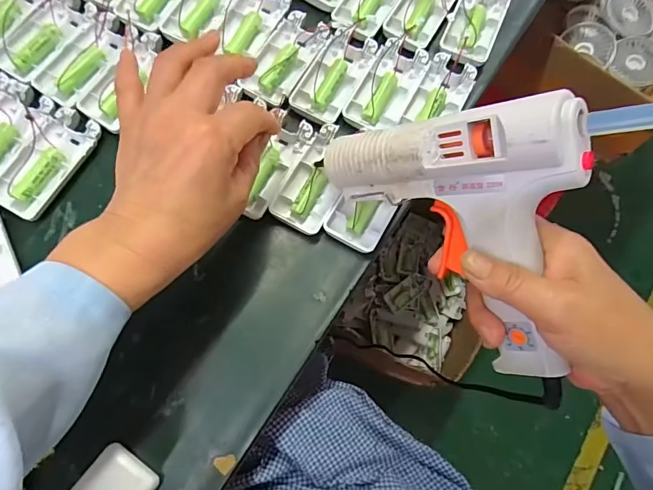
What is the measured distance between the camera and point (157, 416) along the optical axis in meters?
0.326

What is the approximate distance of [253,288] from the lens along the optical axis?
0.357 metres

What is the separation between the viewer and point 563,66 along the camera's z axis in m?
0.604

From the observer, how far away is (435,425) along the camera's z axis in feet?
3.341

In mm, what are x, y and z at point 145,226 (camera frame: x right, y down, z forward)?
(-98, -10, 245)

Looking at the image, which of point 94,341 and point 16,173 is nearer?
point 94,341

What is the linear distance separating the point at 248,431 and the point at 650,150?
1.203 m

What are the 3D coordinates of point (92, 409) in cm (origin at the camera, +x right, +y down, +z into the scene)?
(-17.2, 12.0, 32.9)

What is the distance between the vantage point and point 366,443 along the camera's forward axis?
433 millimetres

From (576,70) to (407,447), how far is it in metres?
0.520

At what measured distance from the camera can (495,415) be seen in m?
1.003

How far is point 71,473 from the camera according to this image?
314mm

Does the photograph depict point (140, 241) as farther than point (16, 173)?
No

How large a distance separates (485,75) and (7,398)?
43.1 centimetres

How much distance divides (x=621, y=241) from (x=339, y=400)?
99.7cm

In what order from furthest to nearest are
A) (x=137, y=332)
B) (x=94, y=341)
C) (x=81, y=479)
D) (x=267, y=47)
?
1. (x=267, y=47)
2. (x=137, y=332)
3. (x=81, y=479)
4. (x=94, y=341)

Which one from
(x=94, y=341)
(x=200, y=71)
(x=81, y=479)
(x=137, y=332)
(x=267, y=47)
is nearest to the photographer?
(x=94, y=341)

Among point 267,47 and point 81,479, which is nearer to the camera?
point 81,479

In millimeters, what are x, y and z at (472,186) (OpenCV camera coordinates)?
(86, -34, 263)

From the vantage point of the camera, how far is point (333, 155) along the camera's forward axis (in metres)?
0.328

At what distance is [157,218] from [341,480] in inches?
11.85

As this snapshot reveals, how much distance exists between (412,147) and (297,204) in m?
0.119

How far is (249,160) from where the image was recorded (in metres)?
0.294
